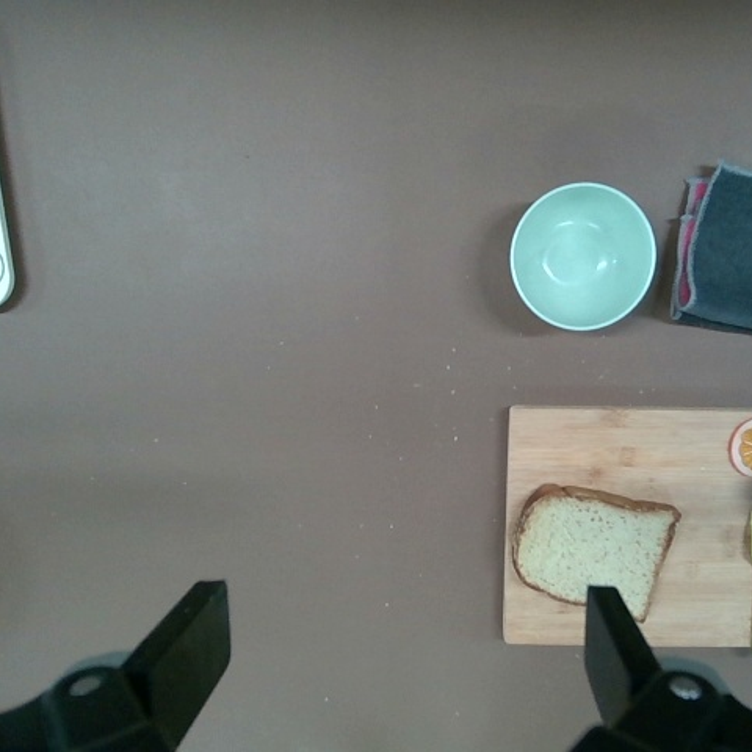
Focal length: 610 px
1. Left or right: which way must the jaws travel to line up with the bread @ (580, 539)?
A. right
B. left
A.
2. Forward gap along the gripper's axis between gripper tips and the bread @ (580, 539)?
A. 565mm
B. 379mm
B.
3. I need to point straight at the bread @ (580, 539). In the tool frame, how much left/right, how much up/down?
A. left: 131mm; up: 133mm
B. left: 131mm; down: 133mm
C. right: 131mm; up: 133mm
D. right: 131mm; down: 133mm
D.
